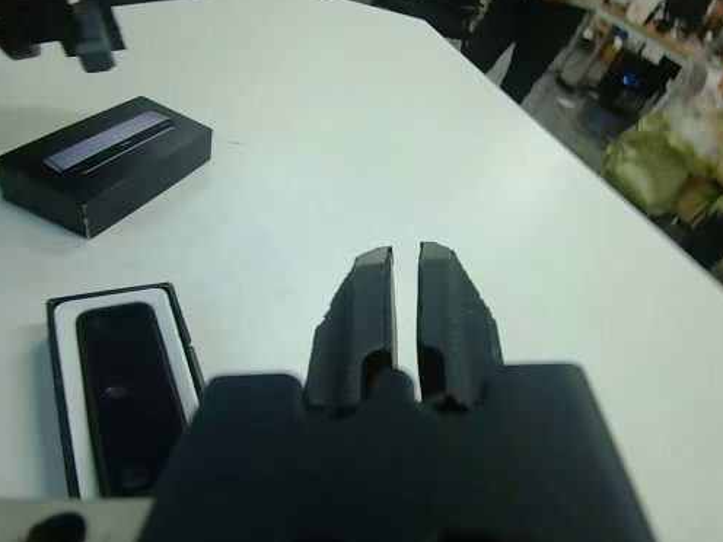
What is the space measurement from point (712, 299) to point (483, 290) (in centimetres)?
29.7

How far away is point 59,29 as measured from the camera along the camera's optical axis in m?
0.233

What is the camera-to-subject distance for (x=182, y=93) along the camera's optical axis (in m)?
0.386

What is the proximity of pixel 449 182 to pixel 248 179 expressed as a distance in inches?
7.60

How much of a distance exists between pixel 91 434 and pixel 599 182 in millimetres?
583

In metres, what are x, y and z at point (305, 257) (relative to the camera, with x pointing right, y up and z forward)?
(-0.037, 0.009, 0.291)

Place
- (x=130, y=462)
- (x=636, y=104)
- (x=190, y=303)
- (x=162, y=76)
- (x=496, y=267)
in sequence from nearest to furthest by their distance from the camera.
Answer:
(x=130, y=462) → (x=190, y=303) → (x=496, y=267) → (x=162, y=76) → (x=636, y=104)

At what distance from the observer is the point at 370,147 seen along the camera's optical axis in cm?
42.0

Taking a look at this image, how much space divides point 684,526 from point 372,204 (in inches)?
11.66

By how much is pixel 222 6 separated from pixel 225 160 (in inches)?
13.37

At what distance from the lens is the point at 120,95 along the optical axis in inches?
14.13

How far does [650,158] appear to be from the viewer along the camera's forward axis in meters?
2.225

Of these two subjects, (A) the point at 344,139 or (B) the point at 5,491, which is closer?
(B) the point at 5,491

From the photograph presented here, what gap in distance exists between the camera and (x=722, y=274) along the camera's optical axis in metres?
2.196

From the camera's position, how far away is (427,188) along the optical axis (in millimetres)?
399

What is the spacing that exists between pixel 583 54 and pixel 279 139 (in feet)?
14.837

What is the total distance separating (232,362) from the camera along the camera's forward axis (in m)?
0.224

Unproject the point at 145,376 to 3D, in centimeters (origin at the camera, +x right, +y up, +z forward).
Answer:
(-8.7, -4.3, 18.4)

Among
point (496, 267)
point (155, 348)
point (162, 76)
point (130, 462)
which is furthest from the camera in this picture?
point (162, 76)

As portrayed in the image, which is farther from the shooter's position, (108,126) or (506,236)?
(506,236)

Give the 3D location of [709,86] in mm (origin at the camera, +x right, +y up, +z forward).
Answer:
(1933, 1031, 2213)

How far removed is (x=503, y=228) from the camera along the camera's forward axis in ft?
1.280

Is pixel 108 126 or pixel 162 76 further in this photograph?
pixel 162 76
